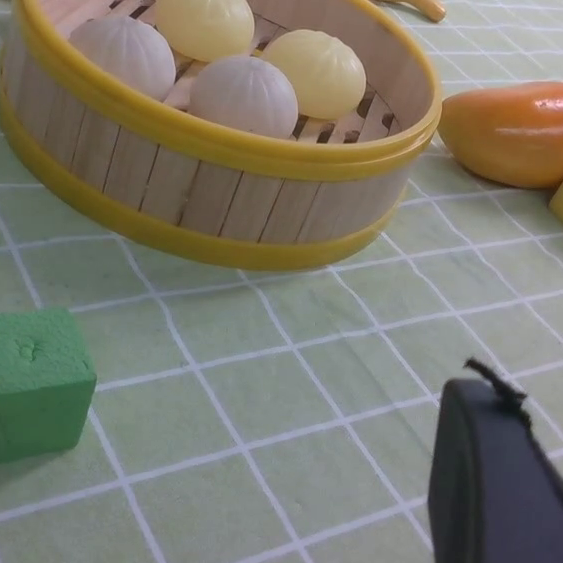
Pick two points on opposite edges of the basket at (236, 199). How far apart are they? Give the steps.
Physical size ≈ 19.2 cm
Opposite edges: (10, 29), (409, 169)
Apparent size = √((409 - 10)² + (169 - 29)²) = 423 px
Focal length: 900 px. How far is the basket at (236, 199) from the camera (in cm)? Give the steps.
Depth = focal length · physical size / apparent size = 900 · 19.2 / 423 = 40.9 cm
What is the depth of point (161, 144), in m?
0.368
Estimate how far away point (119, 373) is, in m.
0.333
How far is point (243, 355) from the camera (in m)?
0.359
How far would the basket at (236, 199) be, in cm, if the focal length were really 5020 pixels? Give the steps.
Depth = focal length · physical size / apparent size = 5020 · 19.2 / 423 = 227.9 cm
